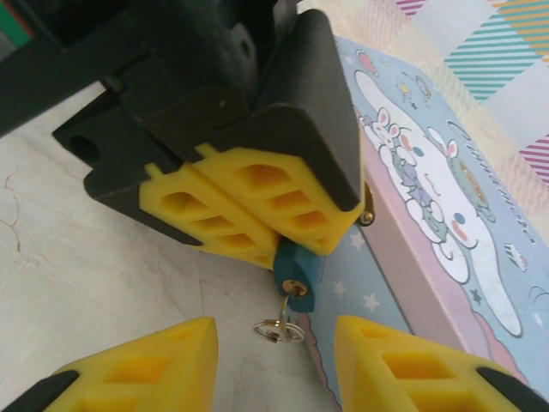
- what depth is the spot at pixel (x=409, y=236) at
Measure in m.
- Close to 0.125 meters.
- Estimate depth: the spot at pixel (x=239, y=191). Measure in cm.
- Maybe 8.0 centimeters.
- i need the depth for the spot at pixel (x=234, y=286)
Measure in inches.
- About 6.8 inches.
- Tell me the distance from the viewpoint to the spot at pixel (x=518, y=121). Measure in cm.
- 46.7 centimeters or so.
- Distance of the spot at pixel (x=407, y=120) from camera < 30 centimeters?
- yep
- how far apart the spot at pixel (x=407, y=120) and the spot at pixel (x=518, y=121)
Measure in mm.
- About 408 millimeters apart.
